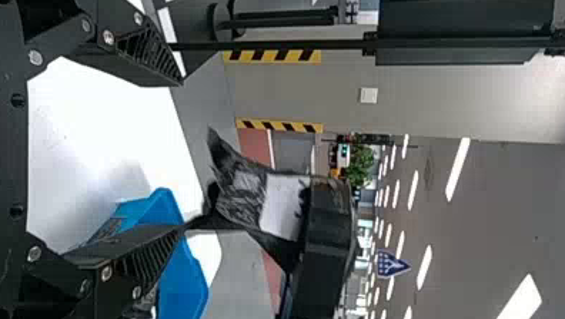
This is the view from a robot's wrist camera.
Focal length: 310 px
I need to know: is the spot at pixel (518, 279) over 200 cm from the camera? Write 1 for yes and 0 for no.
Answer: 1
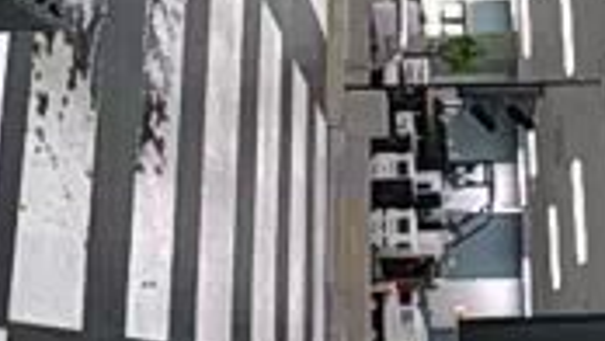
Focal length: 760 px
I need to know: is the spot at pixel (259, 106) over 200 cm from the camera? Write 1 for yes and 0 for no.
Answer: 1
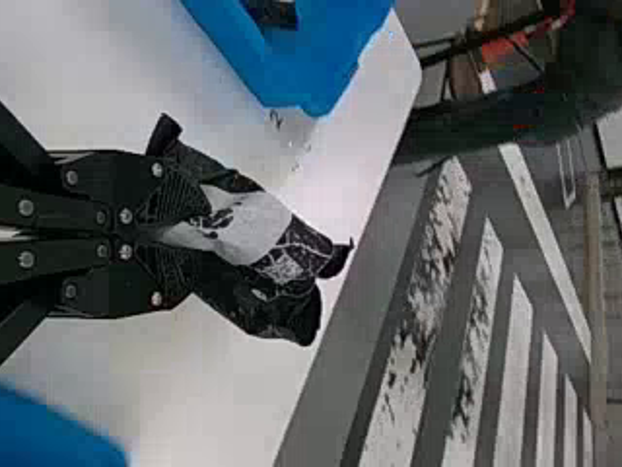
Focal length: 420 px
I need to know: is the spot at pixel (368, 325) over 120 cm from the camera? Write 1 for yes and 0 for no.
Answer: 1
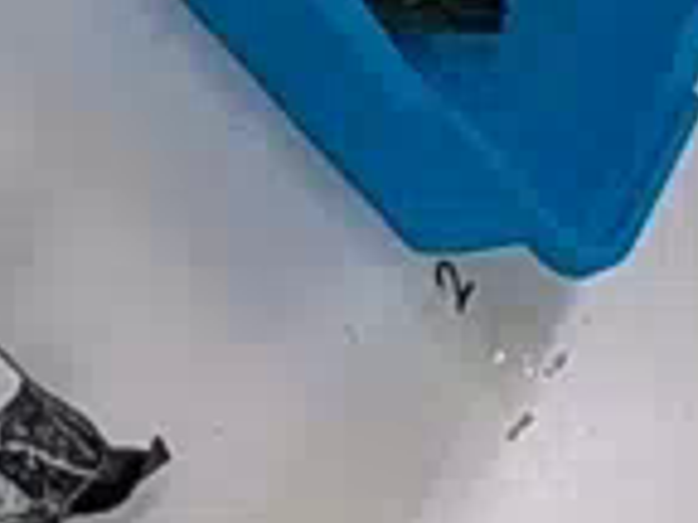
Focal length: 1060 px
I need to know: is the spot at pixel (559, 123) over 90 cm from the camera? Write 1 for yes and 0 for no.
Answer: 0
